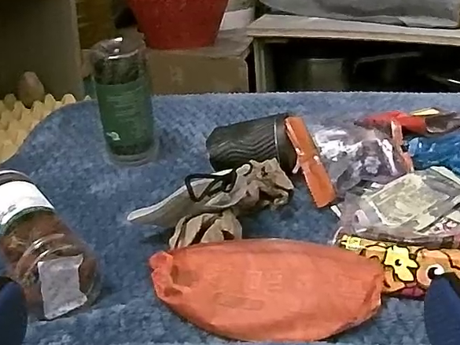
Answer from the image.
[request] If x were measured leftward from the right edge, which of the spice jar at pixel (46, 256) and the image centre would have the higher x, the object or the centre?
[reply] the object
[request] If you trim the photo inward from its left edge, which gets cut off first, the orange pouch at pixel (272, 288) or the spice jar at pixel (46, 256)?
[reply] the spice jar
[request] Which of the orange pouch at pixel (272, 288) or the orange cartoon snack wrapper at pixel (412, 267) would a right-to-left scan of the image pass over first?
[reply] the orange cartoon snack wrapper
